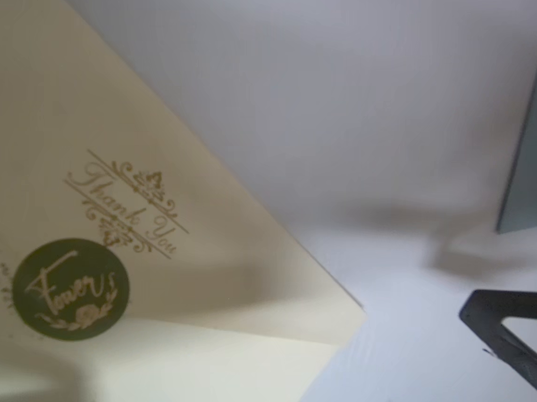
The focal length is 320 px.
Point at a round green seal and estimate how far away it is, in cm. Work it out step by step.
Pixel: (71, 286)
Edge pixels: (65, 238), (75, 339)
Apparent size = √((75 − 65)² + (339 − 238)²) = 101 px
True size ≈ 3.0 cm
Depth = focal length × true size / apparent size = 320 × 3.0 / 101 = 9.5 cm
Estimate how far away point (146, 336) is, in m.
0.108
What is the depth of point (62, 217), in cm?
8.7
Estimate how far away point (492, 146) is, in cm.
14.7
